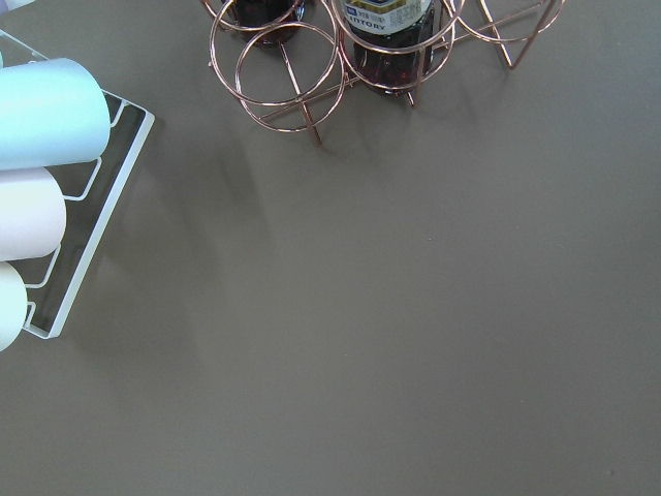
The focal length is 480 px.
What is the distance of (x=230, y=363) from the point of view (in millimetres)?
428

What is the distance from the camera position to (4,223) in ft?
1.069

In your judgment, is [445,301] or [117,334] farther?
[117,334]

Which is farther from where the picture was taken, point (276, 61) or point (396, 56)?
point (276, 61)

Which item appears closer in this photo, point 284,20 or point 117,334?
point 284,20

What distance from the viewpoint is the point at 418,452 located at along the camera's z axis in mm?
405

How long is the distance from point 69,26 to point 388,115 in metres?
0.321

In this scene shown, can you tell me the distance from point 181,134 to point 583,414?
42.3 centimetres

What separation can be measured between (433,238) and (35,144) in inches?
12.04

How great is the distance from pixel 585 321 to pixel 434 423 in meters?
0.150

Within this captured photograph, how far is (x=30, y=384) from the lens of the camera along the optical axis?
17.67 inches

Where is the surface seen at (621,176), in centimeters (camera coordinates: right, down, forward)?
(24.0, -6.2, 39.6)

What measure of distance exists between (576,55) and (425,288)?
0.236m

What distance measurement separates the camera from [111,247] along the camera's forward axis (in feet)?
1.465

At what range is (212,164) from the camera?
43.9 cm

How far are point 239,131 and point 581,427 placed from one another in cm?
38.6

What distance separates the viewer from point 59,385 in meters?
0.445

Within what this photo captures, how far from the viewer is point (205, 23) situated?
0.446 meters

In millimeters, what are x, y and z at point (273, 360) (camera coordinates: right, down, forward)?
(-51, 96, 423)

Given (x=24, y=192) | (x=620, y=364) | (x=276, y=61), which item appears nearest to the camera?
(x=24, y=192)

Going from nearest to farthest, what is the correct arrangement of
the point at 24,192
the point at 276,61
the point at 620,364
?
1. the point at 24,192
2. the point at 620,364
3. the point at 276,61

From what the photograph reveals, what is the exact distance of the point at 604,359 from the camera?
0.391 m

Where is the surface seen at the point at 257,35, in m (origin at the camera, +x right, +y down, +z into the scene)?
(-0.059, -0.173, 0.386)
